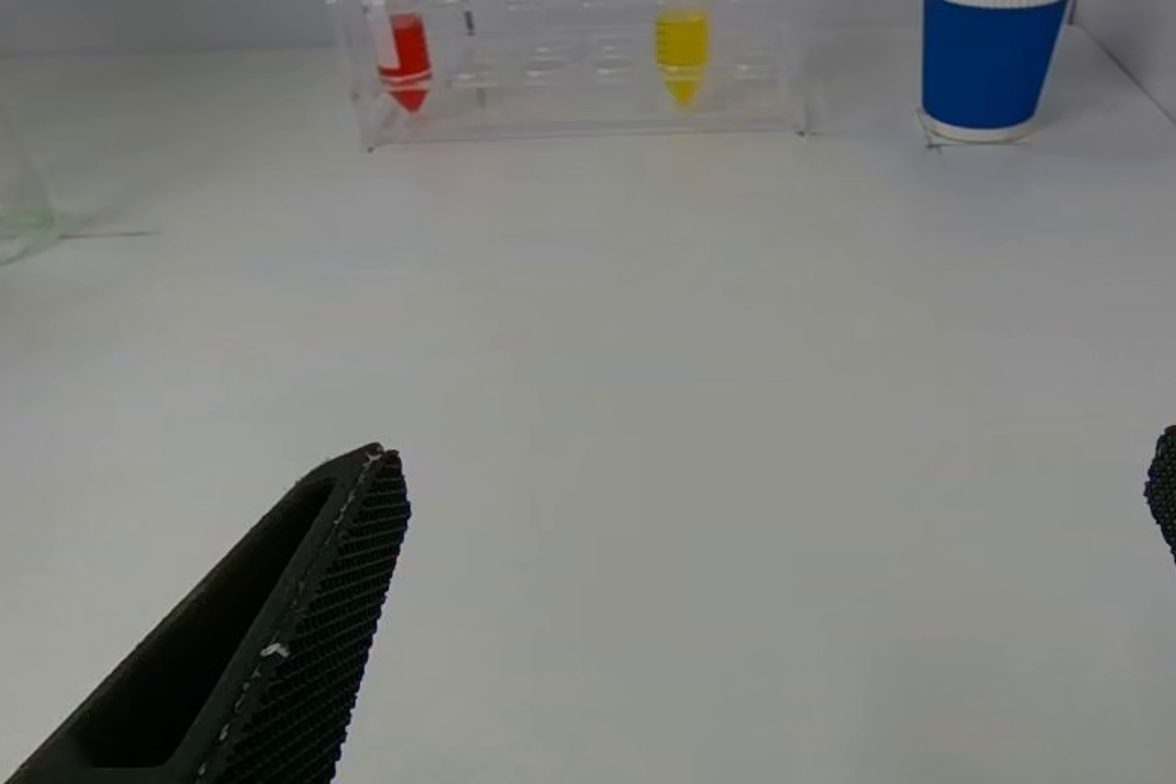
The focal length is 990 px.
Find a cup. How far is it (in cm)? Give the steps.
Location: (993, 73)
Edges: (924, 45), (1056, 46)
Size in the image = √((1056 − 924)² + (46 − 45)²) = 132 px
Actual size ≈ 6.2 cm
Distance from the camera = focal length × actual size ÷ size in the image = 990 × 6.2 ÷ 132 = 46.5 cm
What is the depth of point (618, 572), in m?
0.287
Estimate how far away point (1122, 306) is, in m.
0.385
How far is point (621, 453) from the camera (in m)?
0.326
